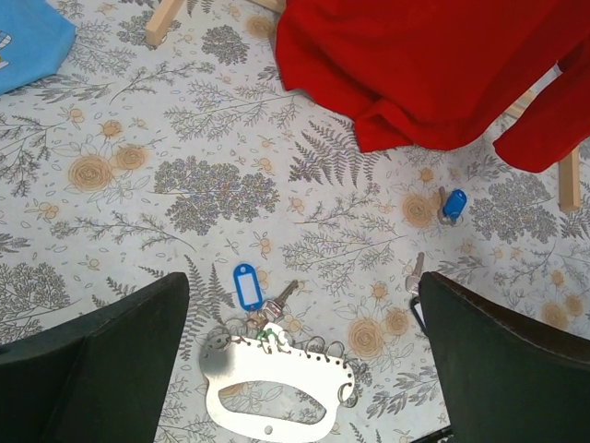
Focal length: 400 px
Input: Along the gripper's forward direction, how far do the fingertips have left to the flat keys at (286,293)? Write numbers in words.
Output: five inches
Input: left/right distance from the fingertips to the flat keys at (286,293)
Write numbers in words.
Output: left one inch
